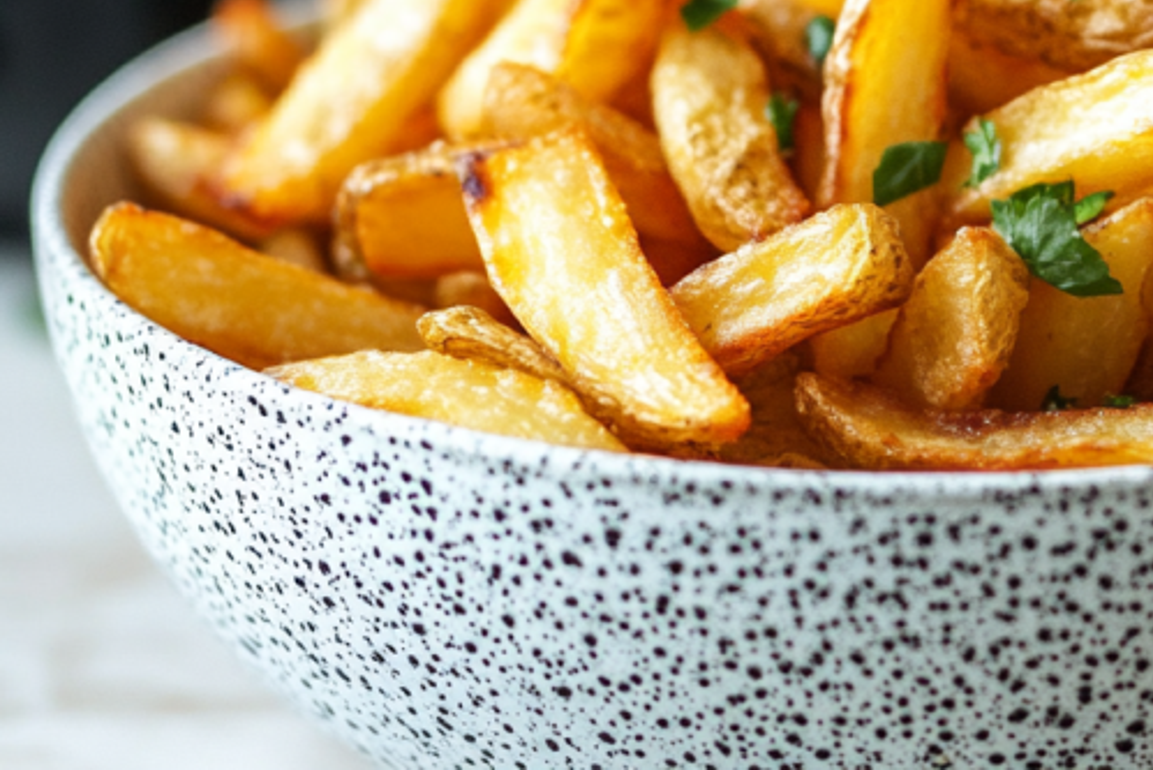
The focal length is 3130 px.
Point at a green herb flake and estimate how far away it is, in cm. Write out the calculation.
Location: (1052, 239)
Endpoints: (1013, 195), (1103, 297)
Apparent span = sqrt((1103 - 1013)^2 + (297 - 195)^2) = 136 px
Actual span ≈ 1.5 cm
Distance from the camera = focal length * actual span / apparent span = 3130 * 1.5 / 136 = 34.5 cm
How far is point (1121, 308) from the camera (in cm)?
35.7
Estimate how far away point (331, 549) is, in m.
0.34
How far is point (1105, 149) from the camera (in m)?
0.36
